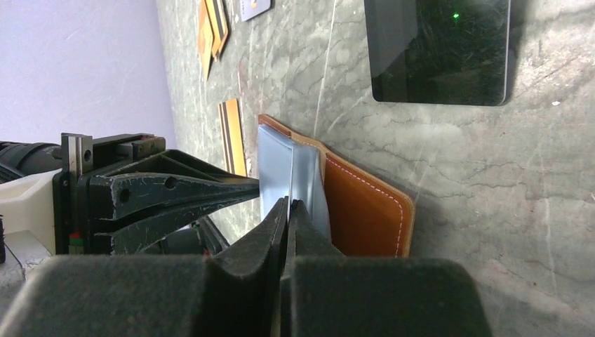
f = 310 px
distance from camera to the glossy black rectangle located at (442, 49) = 0.096 metres
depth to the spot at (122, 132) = 0.688 metres
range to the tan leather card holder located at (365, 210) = 0.141 metres
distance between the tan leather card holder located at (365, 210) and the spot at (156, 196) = 0.121 metres
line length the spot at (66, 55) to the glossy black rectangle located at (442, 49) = 0.766 metres
